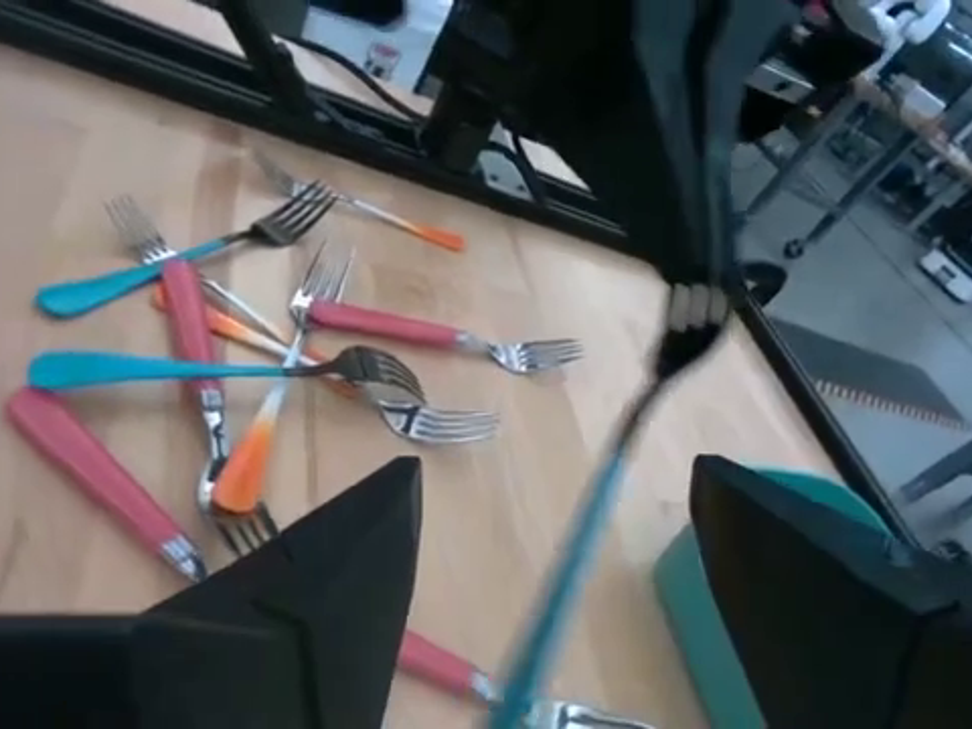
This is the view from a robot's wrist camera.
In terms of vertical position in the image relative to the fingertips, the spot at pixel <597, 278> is further up.
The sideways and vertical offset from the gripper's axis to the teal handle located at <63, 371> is 8 inches left and 2 inches down.
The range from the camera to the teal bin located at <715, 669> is 13 inches.
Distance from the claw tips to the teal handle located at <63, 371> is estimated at 10 inches.
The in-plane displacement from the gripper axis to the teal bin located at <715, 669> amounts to 4 inches right and 8 inches down.
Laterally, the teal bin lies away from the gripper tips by 4 inches right.
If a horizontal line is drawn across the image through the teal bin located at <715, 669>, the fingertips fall above it.
